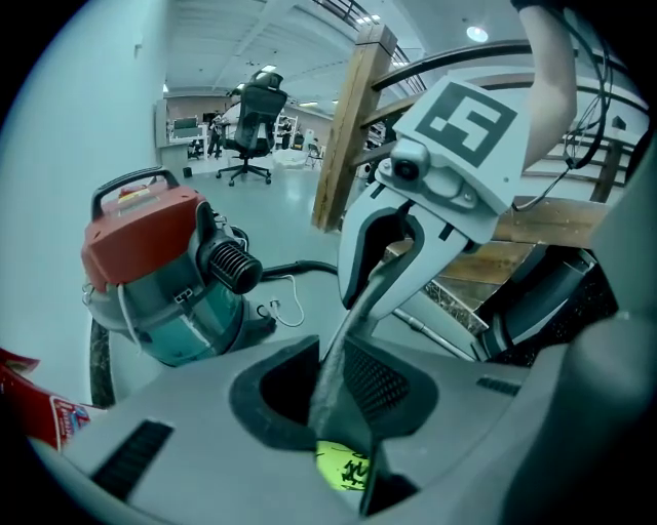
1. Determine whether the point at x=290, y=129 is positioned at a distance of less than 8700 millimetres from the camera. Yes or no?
Yes
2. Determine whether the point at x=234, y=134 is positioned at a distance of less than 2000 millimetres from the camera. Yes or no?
Yes
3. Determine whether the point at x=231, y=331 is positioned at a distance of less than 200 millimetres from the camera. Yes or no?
No
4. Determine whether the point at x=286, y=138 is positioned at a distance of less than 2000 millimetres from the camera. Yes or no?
No
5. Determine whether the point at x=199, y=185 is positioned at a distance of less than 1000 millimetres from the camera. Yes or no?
No
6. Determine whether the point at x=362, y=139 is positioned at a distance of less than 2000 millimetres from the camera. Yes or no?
Yes
